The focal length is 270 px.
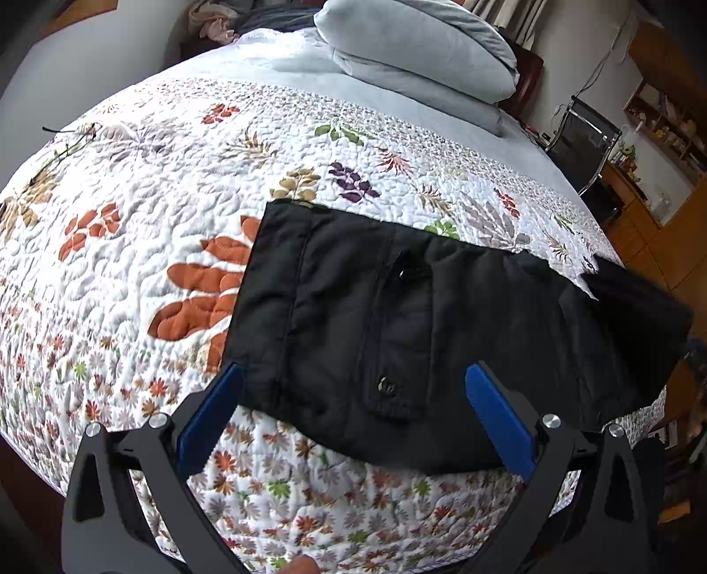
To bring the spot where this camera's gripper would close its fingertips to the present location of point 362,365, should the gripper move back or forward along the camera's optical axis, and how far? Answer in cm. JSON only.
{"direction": "forward", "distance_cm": 2.8}

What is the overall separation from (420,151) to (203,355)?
53.9cm

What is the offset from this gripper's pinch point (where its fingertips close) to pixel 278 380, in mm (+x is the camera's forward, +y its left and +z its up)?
(3, 39, -11)

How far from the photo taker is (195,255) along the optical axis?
20.0 cm

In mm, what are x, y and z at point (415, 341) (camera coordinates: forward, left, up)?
(177, -40, -33)

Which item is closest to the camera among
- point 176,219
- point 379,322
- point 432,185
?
point 379,322

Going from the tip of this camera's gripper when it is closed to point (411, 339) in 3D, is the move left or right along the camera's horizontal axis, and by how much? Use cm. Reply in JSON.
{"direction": "right", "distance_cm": 3.8}

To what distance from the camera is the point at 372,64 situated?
2.178 feet

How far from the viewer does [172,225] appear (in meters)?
0.205

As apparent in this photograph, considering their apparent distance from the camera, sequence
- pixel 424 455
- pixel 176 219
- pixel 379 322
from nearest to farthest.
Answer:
pixel 424 455, pixel 379 322, pixel 176 219

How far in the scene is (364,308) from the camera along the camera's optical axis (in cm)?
18.0

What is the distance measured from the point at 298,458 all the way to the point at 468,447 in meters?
0.112

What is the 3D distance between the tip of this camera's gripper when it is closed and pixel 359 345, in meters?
0.036

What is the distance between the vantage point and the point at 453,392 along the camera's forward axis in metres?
0.167

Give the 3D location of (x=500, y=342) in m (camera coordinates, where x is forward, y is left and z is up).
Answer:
(0.205, -0.123, -0.043)

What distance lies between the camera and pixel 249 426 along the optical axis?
0.487ft

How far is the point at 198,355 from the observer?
0.160m

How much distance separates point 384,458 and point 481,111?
1.069m

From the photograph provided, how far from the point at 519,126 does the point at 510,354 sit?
5.838 ft

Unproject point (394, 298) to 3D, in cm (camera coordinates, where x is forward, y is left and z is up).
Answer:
(19.1, -2.8, -0.5)

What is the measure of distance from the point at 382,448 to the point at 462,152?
0.690 m

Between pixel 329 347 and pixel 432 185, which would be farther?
pixel 432 185

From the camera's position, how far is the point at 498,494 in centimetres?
17.0

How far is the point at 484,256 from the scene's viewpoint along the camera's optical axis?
0.844 ft

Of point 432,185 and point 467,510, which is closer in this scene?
point 467,510

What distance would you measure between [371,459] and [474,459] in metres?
0.076

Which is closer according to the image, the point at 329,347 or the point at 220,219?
the point at 329,347
